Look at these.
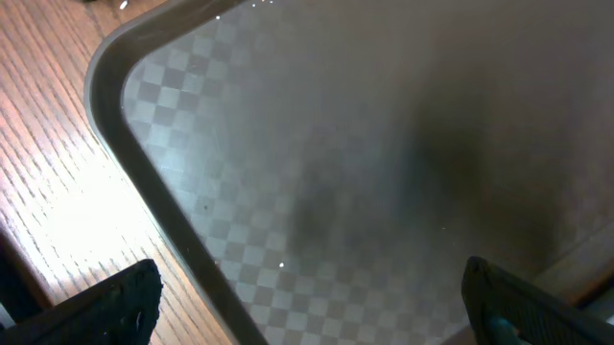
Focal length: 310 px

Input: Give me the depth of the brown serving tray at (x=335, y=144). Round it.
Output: 0.21 m.
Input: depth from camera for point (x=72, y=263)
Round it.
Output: 0.19 m.
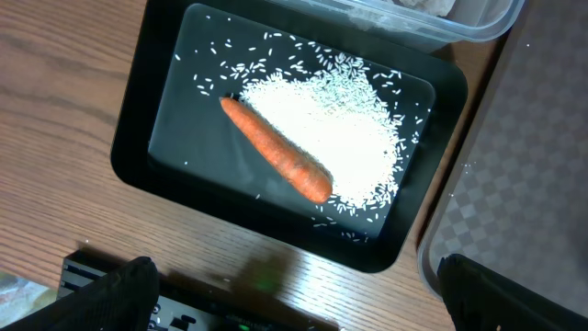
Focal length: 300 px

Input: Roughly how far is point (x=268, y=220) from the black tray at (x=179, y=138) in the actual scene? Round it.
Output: 0.12 m.
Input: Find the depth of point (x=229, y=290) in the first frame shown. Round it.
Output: 0.20 m.
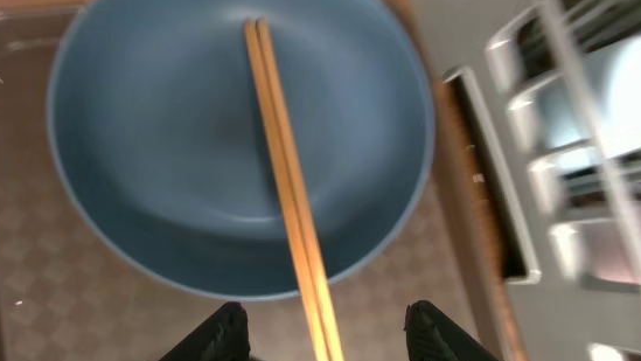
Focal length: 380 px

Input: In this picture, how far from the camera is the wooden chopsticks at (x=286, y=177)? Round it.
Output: 0.21 m.
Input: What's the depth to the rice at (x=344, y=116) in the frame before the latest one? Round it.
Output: 0.28 m.
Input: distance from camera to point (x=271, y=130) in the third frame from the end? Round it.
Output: 0.20 m.
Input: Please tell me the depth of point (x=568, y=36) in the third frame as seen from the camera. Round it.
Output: 0.19 m.
